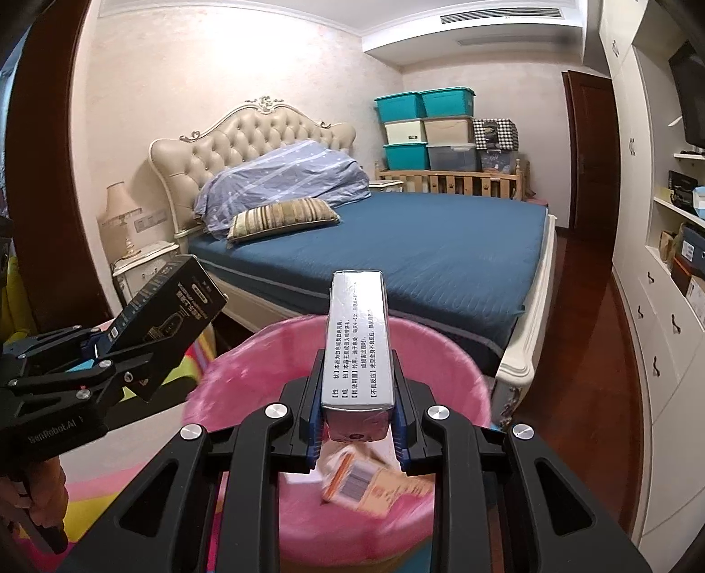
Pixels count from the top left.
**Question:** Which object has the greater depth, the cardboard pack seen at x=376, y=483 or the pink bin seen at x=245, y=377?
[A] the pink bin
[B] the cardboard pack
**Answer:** [A] the pink bin

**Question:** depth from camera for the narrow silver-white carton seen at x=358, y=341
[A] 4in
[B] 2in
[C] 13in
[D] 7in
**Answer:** [A] 4in

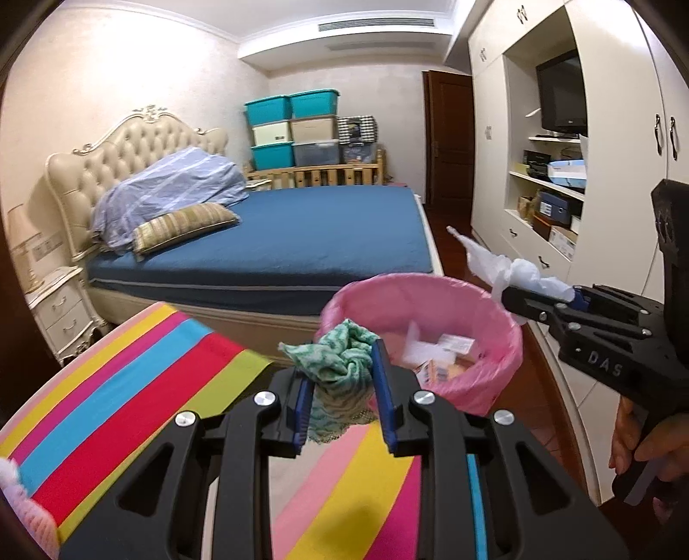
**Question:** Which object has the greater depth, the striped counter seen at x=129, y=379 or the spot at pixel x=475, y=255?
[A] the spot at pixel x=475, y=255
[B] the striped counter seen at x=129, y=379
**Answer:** [B] the striped counter seen at x=129, y=379

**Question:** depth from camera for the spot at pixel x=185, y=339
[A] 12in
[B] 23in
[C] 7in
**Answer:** [A] 12in

